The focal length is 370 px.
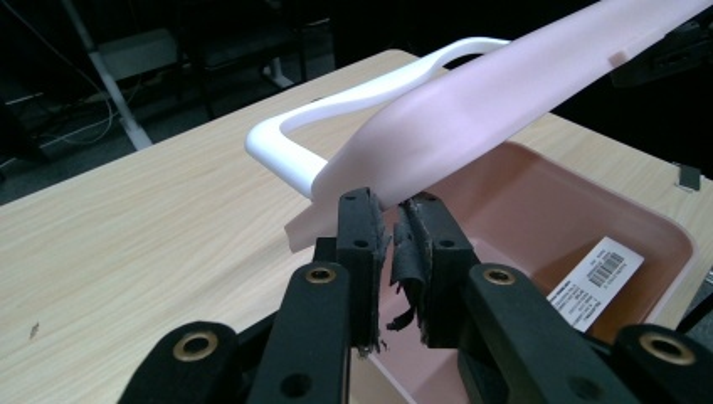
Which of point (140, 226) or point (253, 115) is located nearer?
point (140, 226)

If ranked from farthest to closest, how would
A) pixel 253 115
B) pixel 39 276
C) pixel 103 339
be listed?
pixel 253 115 > pixel 39 276 > pixel 103 339

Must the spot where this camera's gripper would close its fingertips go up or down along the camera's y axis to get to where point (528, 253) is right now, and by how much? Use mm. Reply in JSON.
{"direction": "down", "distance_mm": 42}

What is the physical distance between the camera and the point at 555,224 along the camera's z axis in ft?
1.029

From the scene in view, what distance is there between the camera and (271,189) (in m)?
0.461

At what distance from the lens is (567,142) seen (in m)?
0.517

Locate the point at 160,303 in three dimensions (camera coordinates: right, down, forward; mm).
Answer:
(-189, 98, 351)

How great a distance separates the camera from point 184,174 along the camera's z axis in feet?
1.593

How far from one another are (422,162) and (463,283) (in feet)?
0.112

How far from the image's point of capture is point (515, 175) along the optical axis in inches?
12.66

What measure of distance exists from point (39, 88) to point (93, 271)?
1.903 metres

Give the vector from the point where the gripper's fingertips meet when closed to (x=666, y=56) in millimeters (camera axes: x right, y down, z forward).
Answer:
(165, -90, 91)

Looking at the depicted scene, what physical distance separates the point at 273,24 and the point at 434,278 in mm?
1566

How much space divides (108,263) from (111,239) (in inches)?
1.36

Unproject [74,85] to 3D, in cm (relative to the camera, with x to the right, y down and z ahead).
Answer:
(-135.2, -56.2, 173.6)

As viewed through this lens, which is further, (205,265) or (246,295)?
(205,265)

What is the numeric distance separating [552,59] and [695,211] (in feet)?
1.401

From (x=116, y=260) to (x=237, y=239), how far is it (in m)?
0.128

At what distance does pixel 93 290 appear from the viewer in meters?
0.363

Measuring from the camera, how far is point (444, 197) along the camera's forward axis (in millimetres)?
312

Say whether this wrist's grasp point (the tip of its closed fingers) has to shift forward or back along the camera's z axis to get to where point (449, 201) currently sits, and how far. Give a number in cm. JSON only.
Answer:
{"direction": "forward", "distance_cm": 20.7}

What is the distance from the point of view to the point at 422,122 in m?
0.089

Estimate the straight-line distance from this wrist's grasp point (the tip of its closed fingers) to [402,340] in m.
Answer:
0.238

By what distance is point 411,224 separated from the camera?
8.3 centimetres

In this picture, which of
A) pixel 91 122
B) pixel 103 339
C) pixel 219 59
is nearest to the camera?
pixel 103 339

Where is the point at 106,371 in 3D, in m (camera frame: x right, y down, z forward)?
(-0.212, 0.143, 0.307)

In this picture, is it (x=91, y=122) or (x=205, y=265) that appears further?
(x=91, y=122)
